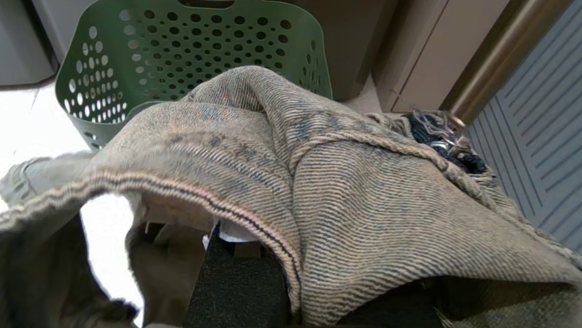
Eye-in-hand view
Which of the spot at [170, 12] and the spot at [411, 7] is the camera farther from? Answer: spot at [411, 7]
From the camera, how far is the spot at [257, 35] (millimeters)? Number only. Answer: 710
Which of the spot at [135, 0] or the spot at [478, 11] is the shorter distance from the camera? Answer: spot at [135, 0]
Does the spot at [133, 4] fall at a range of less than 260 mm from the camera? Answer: No.
